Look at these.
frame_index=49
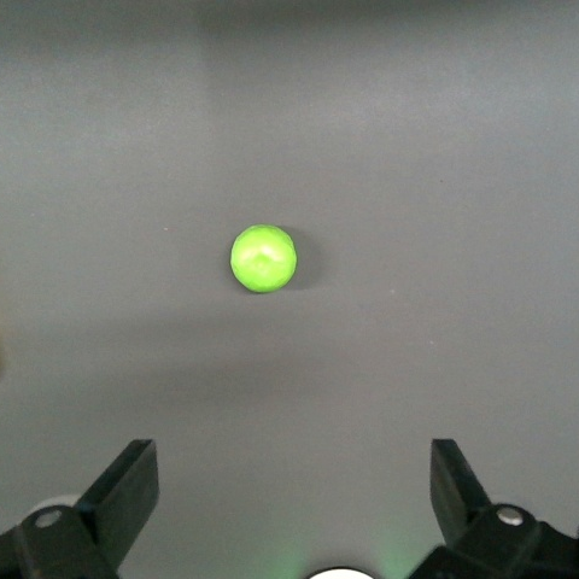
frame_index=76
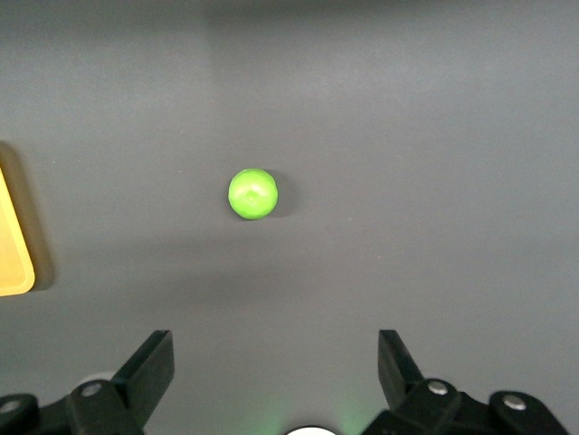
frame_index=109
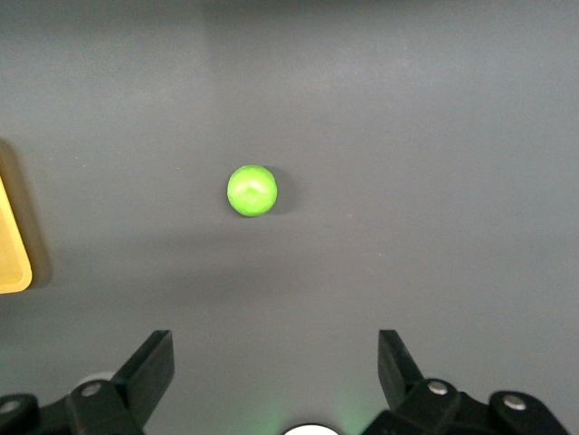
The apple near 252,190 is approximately 0.076 m in width.
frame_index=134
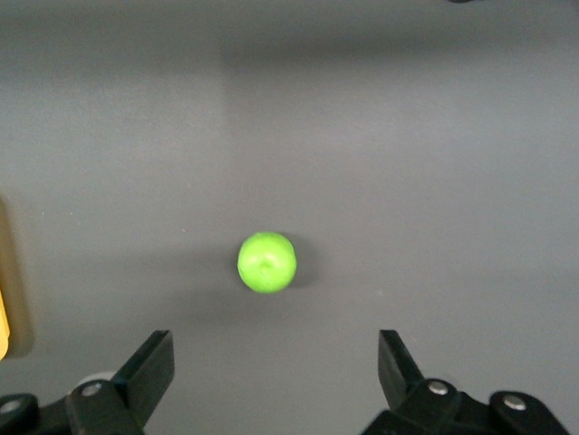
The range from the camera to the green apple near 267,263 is 0.428 m.
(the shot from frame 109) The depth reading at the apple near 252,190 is 0.508 m.
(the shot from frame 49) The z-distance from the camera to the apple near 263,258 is 0.515 m.
